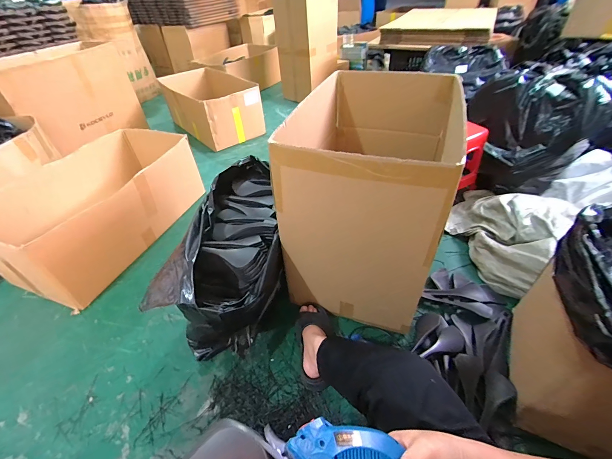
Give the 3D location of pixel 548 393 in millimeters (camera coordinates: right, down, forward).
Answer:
(504, 339, 601)

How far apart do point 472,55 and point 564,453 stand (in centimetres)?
205.0

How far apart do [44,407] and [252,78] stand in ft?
8.46

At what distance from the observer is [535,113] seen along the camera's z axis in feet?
4.16

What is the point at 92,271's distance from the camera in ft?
3.44

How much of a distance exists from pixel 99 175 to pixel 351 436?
1.67 m

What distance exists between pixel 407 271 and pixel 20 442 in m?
1.10

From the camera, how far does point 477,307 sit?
92.8 centimetres

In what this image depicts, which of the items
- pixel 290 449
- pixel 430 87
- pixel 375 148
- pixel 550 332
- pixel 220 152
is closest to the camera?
pixel 290 449

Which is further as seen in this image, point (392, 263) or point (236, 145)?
point (236, 145)

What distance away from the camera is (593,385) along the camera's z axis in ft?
1.72

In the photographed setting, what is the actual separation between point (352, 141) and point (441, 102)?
332mm

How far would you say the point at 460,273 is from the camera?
105.2 centimetres

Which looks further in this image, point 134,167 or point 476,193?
point 134,167

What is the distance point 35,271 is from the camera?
3.041 feet

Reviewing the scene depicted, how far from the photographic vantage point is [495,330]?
2.806ft

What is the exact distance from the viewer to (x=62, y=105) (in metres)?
1.61

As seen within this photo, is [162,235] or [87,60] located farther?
[87,60]

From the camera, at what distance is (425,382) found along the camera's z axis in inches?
17.67

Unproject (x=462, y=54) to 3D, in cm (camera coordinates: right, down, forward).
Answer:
(101.3, -112.8, 186.9)

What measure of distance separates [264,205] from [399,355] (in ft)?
2.08

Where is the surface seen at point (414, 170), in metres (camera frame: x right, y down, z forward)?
(0.209, -0.113, 0.557)

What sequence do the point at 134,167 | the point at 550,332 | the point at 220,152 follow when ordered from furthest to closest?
the point at 220,152 > the point at 134,167 > the point at 550,332
